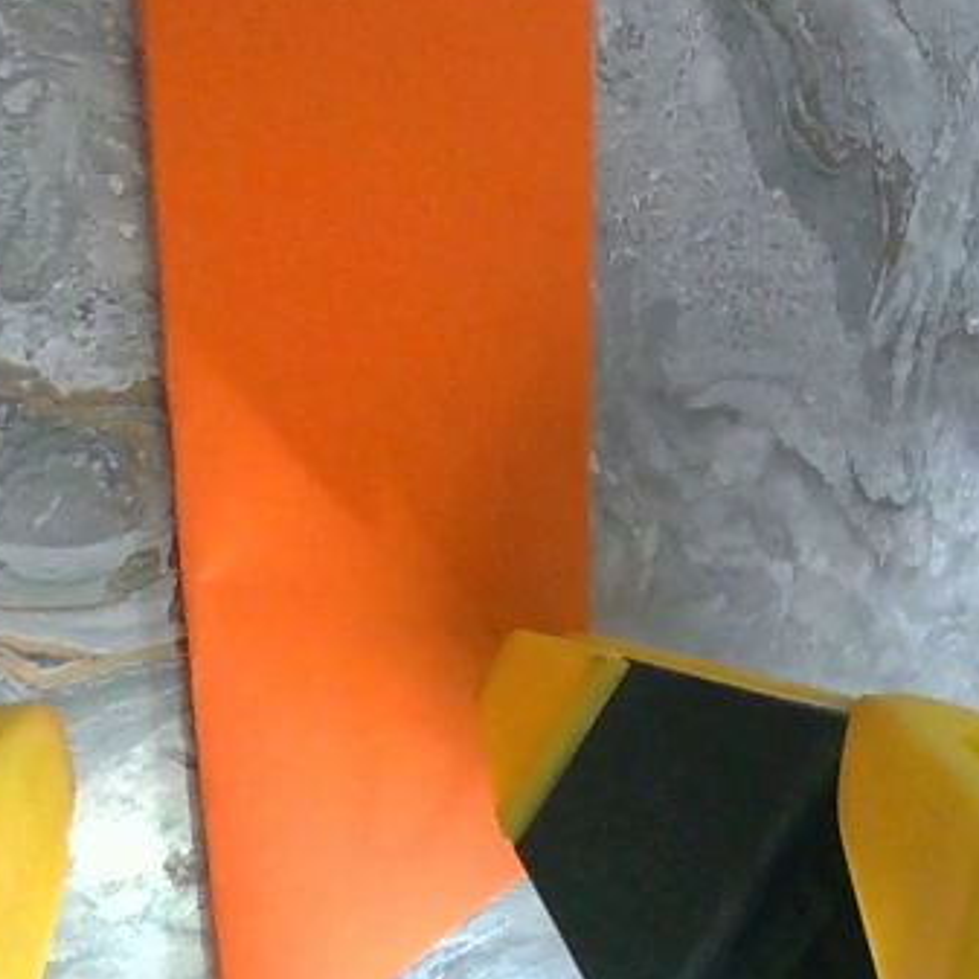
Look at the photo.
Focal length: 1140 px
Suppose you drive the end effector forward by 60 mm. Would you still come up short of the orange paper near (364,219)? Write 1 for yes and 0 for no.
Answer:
1
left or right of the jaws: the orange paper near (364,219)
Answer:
Left
